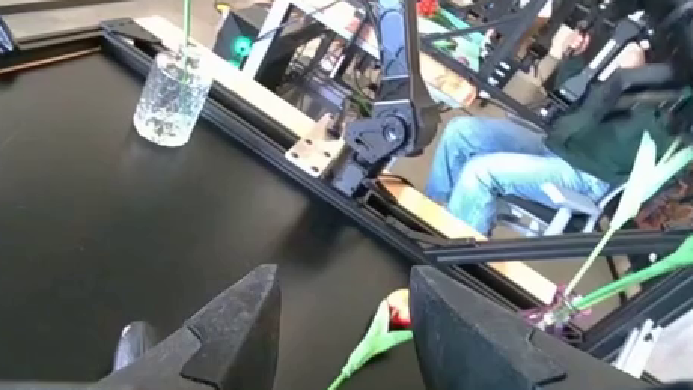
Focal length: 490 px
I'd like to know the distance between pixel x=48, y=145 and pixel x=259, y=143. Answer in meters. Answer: The distance is about 0.242 meters.
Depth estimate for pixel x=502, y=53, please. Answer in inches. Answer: The depth is 69.1 inches.
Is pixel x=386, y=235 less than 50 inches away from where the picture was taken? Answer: yes
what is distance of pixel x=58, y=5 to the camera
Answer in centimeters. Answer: The depth is 235.6 centimeters.
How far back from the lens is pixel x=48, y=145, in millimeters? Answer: 429 millimeters, roughly.
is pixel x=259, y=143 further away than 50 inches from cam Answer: no
